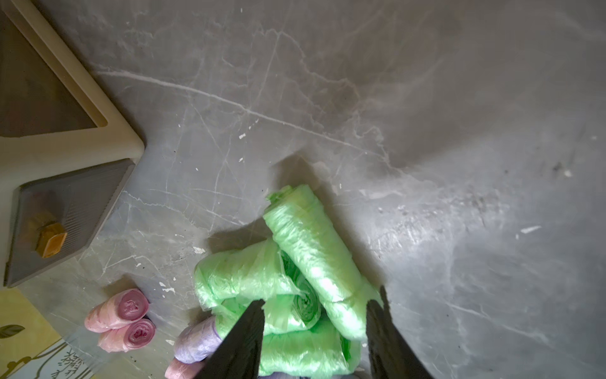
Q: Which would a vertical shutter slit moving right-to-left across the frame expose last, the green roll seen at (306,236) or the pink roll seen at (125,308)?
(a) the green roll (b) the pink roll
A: (b) the pink roll
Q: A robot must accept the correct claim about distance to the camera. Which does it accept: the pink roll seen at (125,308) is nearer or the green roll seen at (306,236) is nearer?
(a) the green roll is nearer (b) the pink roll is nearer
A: (a) the green roll is nearer
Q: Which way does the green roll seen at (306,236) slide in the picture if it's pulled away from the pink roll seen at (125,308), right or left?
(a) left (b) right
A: (b) right
